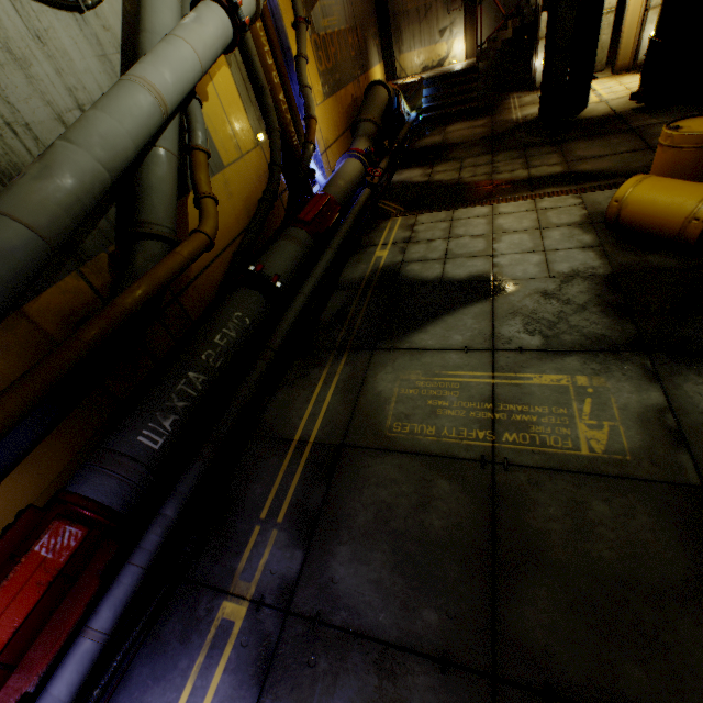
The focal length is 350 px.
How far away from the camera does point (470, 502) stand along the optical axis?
302 cm

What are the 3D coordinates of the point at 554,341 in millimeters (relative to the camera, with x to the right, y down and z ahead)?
(2365, -122, 4102)

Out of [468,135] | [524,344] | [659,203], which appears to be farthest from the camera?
[468,135]

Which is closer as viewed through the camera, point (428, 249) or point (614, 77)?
point (428, 249)

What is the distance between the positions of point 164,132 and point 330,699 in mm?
5766

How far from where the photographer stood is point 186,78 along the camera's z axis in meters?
3.98

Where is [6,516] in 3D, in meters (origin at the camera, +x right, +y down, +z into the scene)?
(-3.43, 1.64, 3.49)

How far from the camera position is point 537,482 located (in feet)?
9.87

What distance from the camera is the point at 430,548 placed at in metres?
2.84

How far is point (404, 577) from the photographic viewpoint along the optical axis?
2740 millimetres

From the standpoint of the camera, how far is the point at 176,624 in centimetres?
289

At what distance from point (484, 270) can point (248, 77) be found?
622cm

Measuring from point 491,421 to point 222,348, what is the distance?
333cm

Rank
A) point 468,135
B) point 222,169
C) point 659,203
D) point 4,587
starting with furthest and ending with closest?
point 468,135
point 222,169
point 659,203
point 4,587

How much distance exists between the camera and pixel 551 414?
3434mm

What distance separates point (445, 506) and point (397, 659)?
3.66 ft

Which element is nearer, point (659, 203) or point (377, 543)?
point (377, 543)

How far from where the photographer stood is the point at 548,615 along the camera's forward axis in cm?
237

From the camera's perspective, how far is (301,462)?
373cm

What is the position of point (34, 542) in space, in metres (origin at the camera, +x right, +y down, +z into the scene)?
(-2.53, 1.52, 2.81)

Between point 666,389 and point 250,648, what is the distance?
13.9 feet

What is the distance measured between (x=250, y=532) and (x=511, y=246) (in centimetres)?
554
